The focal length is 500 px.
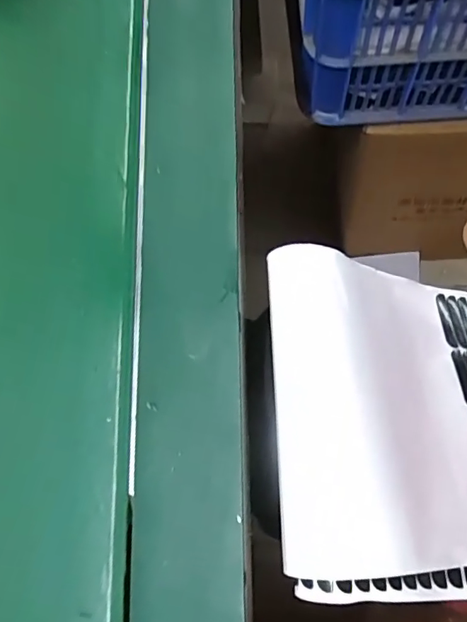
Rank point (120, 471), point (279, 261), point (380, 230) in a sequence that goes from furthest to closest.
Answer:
1. point (380, 230)
2. point (279, 261)
3. point (120, 471)

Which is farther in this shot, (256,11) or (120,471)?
(256,11)

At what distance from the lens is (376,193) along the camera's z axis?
36.93 inches

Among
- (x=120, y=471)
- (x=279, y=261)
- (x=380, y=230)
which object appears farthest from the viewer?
(x=380, y=230)

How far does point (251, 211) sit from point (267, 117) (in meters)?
0.24

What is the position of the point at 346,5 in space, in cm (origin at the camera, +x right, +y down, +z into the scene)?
(11.7, -30.0, 52.5)

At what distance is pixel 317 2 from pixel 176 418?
1.629 ft

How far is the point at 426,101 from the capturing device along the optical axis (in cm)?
65.7

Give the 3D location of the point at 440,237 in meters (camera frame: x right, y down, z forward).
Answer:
(0.402, -0.136, 0.943)

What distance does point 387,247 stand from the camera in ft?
3.23

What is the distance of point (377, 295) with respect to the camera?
280mm

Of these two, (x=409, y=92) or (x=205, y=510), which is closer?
(x=205, y=510)

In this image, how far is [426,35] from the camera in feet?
1.87

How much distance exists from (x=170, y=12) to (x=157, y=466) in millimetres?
274

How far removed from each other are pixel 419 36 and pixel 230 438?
0.53m

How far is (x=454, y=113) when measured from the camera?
661 mm

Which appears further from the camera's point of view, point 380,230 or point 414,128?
point 380,230

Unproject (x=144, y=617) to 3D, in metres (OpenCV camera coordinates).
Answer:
(-0.038, 0.135, 0.210)

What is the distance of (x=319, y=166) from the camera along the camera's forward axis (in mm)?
1185

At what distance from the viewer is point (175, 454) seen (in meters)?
0.24

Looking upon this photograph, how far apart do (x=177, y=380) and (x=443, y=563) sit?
16.0cm

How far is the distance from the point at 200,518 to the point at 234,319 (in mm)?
100

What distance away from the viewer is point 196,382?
0.821 feet
